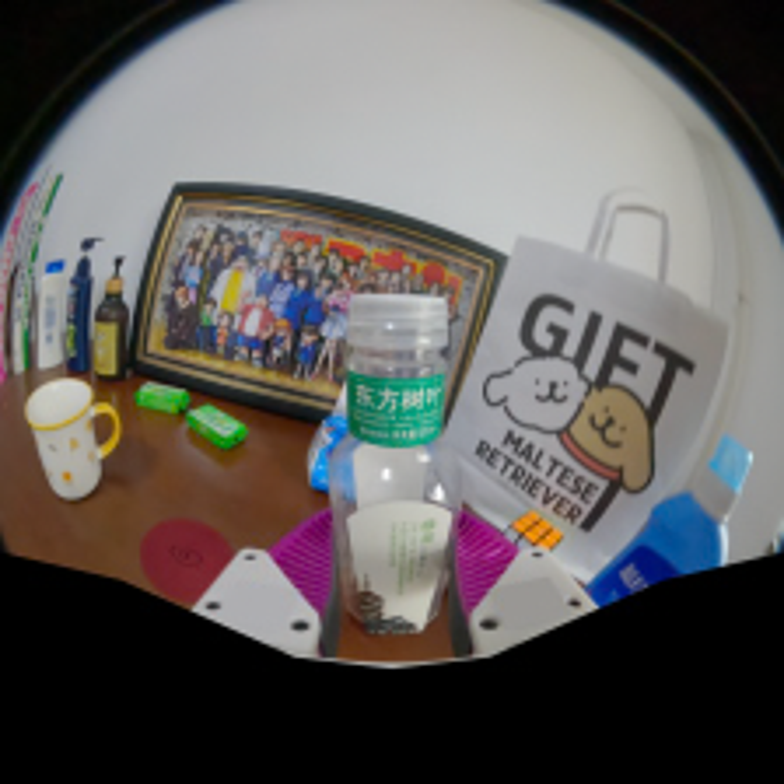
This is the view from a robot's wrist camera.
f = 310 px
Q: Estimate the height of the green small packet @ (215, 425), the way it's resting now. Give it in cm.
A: 2.3 cm
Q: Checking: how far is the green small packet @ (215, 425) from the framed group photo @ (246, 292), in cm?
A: 20.6 cm
